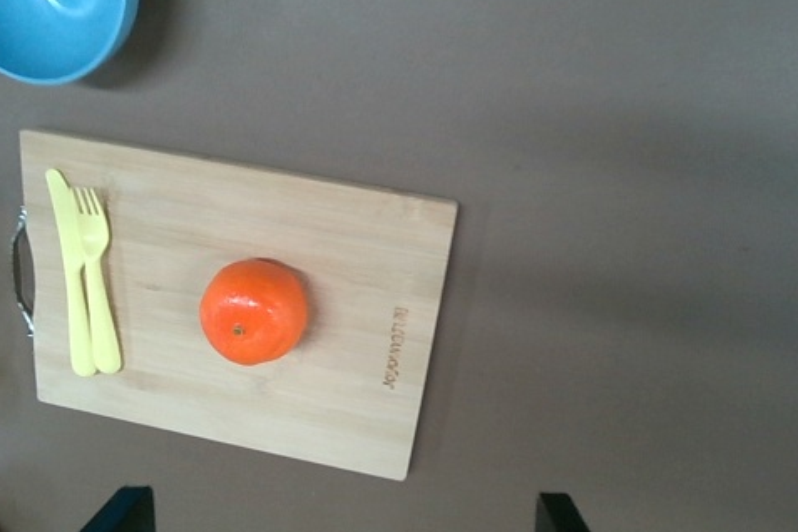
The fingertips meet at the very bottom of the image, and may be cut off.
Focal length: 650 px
What distance is the pale yellow utensil near (92, 225) from the camera at? (Unit: inches)
About 19.3 inches.
Which way is the orange near (253, 308) from the hand, and how far along each of the hand's axes? (Unit: inches)
Travel 3.2 inches left, 0.8 inches up and 11.0 inches forward.
Lining up with the pale yellow utensil near (92, 225) — what's the left/right and up/down move for the gripper? (Unit: inches)
You'd go 8.4 inches left and 3.0 inches up.
How far in front of the tool tip does the cutting board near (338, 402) sit along the tool axis, ignoring sideways offset? (Unit: inches)
13.9 inches more.
Looking at the image, how far left or right of the fingertips is the cutting board? (Unit: inches)
Close to 1.1 inches left.
